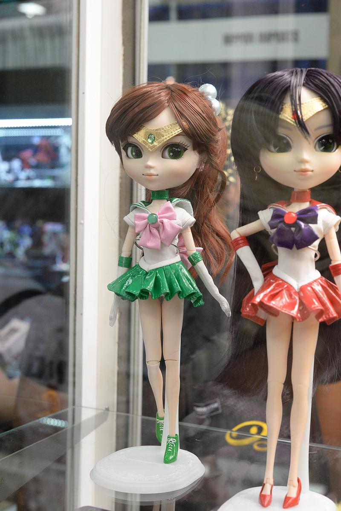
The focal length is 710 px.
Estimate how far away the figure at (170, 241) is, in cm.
59.3
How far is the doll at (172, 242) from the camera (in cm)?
59.3
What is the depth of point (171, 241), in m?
0.542
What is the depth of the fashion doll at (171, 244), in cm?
59.3
